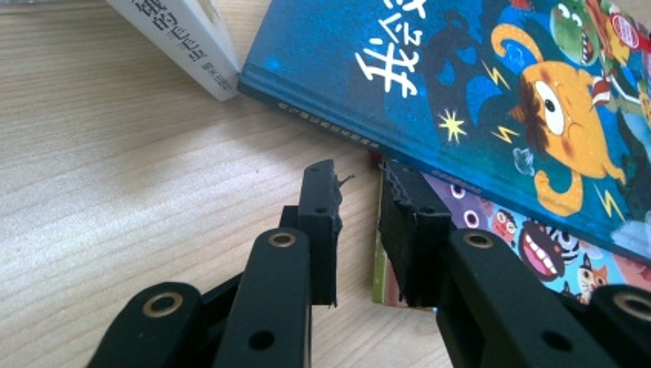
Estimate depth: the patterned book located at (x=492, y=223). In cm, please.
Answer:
about 16.7cm
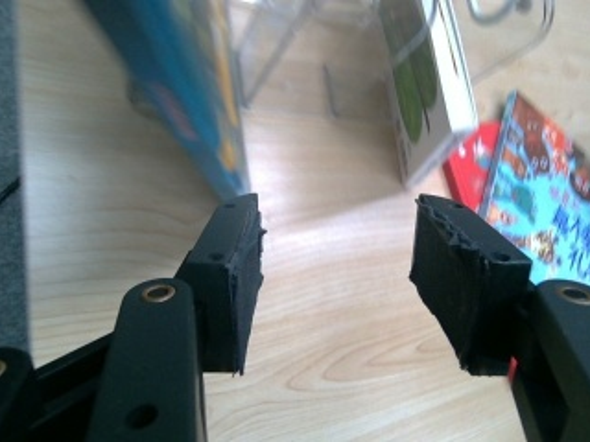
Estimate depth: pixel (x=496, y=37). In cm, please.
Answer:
about 28.4cm
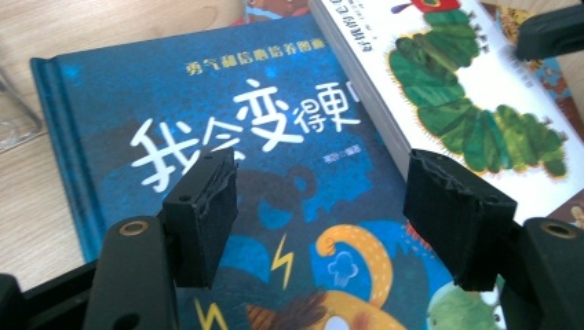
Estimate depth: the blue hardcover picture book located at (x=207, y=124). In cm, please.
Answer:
about 14.4cm
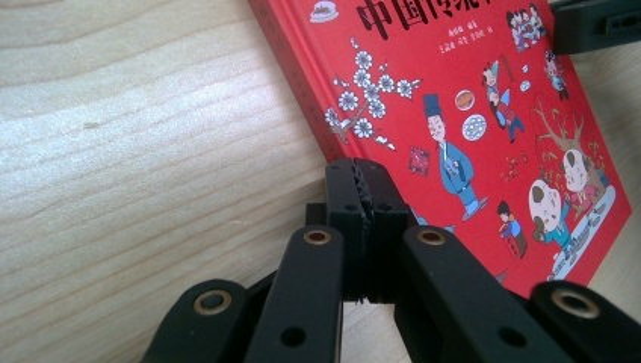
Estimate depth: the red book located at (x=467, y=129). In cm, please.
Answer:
about 12.3cm
